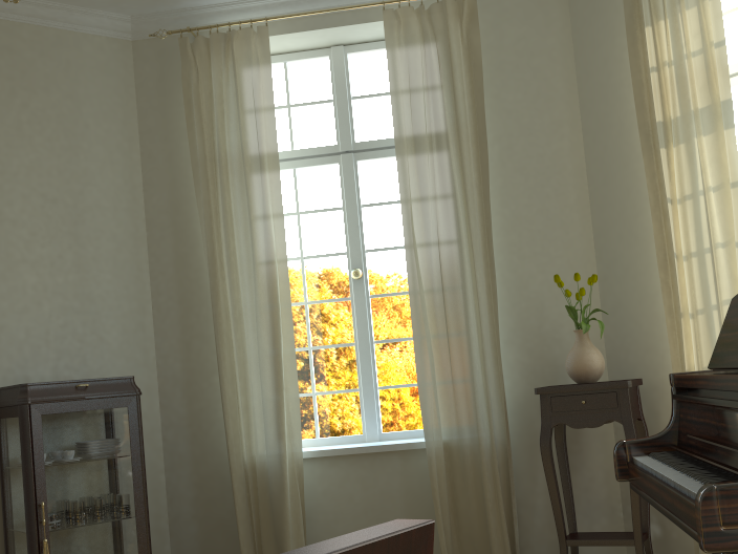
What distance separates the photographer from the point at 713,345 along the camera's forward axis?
15.2ft

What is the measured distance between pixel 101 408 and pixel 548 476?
94.7 inches

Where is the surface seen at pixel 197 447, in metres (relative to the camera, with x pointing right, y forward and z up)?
(-1.04, 5.60, -1.03)

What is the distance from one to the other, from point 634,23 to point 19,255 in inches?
142

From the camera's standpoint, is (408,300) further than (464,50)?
Yes

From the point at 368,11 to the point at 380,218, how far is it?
1.26m

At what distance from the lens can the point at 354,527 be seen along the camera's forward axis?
5.43 m

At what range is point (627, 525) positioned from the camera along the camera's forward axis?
5221 mm

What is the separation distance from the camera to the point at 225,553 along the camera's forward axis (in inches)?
217

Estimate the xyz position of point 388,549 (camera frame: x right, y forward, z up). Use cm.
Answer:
(2, 83, -25)

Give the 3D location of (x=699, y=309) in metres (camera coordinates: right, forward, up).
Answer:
(1.66, 4.67, -0.16)

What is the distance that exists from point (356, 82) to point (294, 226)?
1.00 m

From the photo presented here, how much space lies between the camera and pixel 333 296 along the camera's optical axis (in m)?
5.91

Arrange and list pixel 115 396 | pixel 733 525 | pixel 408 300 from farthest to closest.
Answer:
1. pixel 408 300
2. pixel 115 396
3. pixel 733 525

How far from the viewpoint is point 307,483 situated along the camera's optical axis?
549cm

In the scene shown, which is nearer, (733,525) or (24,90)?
(733,525)

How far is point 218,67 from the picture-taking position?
5649mm

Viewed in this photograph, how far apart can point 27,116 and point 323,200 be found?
1.82m

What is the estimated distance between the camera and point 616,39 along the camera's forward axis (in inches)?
209

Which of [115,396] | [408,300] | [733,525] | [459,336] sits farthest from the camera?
[408,300]

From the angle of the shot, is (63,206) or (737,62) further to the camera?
(63,206)

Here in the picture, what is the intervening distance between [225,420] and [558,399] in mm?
1895

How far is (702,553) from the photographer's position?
15.1 feet
